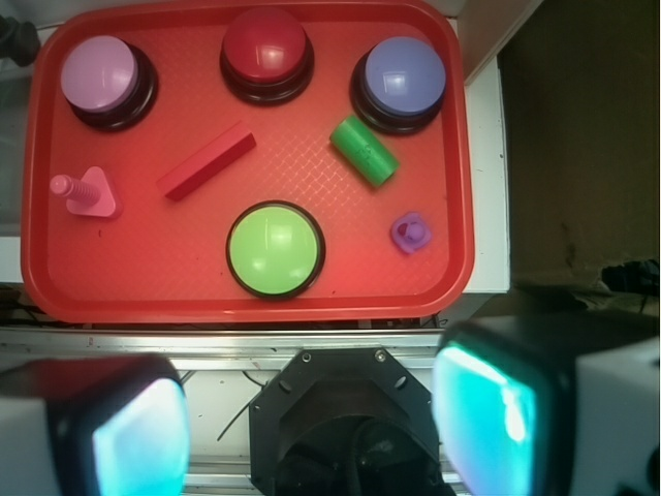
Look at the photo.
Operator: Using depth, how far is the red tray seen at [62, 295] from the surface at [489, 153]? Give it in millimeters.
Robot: 420 millimeters.
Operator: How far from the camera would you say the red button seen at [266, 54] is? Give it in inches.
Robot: 11.0 inches.
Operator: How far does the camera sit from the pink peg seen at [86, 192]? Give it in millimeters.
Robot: 273 millimeters.
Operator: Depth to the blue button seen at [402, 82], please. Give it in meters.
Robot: 0.281 meters.
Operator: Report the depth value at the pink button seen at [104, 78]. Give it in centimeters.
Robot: 27.8 centimeters.
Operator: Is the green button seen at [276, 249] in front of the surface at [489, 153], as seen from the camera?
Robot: Yes.
